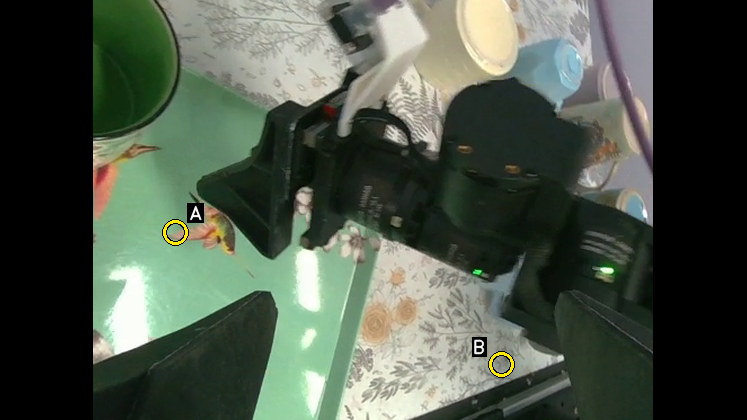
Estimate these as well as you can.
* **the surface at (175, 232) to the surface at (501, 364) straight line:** 41.6 cm.
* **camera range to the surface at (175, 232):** 38.5 cm.
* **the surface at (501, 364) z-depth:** 59.4 cm.
